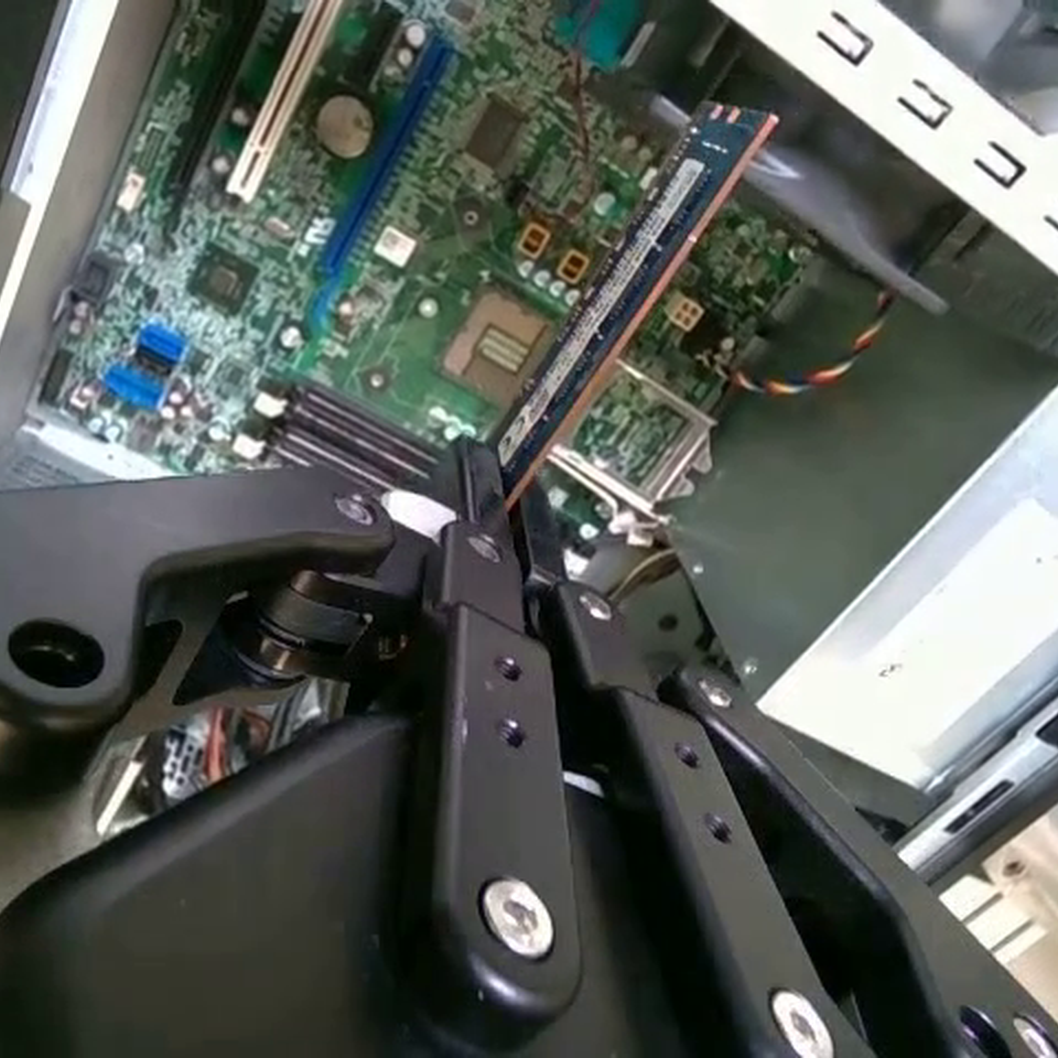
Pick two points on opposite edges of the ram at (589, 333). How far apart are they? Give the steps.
Physical size: about 6.5 cm
Edges: (501, 463), (743, 108)
Size in pixels = sqrt((743 - 501)^2 + (463 - 108)^2) = 430 px
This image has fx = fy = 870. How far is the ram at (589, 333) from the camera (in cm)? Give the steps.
Distance = focal length * physical size / size in pixels = 870 * 6.5 / 430 = 13.2 cm
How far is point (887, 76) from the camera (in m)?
0.171
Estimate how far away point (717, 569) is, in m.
0.323
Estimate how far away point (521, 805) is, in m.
0.074
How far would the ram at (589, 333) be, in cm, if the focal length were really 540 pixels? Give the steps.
Distance = focal length * physical size / size in pixels = 540 * 6.5 / 430 = 8.2 cm
